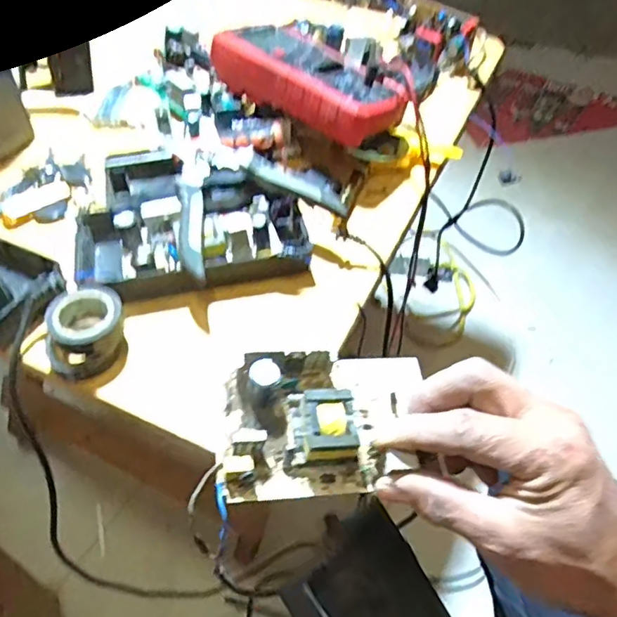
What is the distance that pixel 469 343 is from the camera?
3.605ft

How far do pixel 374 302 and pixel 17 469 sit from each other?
2.185 ft

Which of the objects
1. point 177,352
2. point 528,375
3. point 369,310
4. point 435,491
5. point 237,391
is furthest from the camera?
point 528,375

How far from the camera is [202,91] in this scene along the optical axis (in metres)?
0.57

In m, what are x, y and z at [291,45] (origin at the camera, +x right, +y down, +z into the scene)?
(-0.016, -0.252, 0.537)

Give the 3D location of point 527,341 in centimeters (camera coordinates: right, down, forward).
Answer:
(43.7, 6.5, 112.1)

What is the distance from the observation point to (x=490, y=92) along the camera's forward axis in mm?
1698

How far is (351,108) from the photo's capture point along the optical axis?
0.47m

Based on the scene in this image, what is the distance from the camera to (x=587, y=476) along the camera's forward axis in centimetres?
25.0

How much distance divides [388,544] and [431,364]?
75.4 cm

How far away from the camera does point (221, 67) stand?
0.54 meters

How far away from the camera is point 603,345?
3.441 feet

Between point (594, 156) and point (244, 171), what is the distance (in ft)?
4.21

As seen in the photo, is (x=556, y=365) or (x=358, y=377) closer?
(x=358, y=377)

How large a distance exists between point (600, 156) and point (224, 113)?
1227 millimetres

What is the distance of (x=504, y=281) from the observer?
113.9 cm

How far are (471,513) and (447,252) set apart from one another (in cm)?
100.9

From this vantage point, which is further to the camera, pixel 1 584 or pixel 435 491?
pixel 1 584

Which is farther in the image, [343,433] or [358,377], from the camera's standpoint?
[358,377]

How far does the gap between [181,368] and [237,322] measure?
0.05 metres

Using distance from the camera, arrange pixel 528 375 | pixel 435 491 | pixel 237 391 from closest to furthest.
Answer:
1. pixel 435 491
2. pixel 237 391
3. pixel 528 375

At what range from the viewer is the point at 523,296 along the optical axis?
1121mm

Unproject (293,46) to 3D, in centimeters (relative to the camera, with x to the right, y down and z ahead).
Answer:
(-1.4, -25.2, 53.9)
